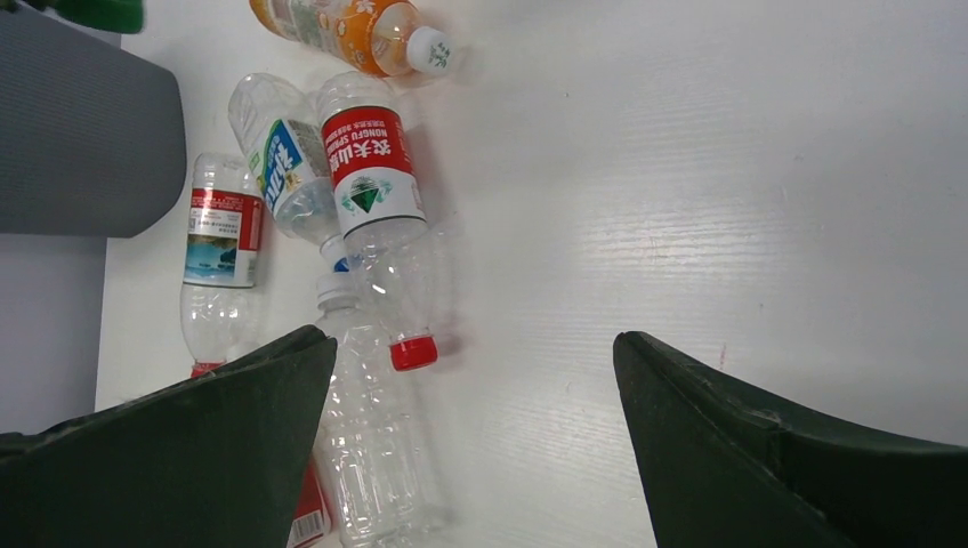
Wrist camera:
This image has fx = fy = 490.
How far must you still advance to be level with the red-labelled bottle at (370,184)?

187 millimeters

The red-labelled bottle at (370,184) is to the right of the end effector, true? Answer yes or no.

No

